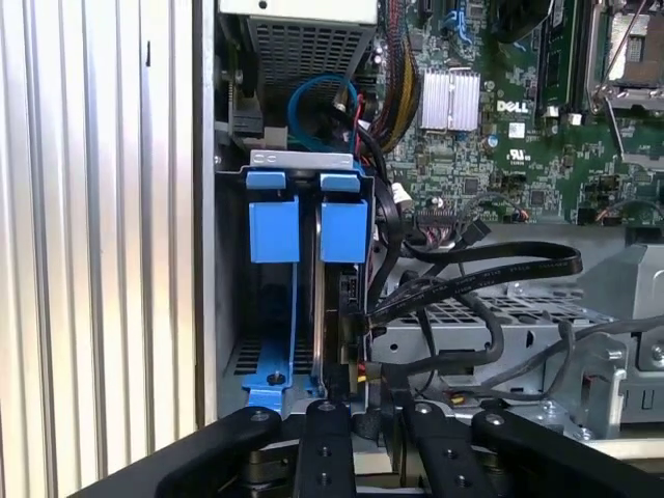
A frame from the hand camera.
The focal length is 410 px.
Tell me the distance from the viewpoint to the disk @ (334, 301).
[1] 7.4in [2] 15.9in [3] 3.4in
1
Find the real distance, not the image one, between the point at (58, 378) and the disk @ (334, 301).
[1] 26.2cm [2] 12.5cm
1
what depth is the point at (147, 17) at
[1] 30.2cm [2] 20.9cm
1
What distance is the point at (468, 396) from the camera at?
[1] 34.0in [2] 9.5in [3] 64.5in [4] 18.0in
2
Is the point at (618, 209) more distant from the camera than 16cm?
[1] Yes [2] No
1
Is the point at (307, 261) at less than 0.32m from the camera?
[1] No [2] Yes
2
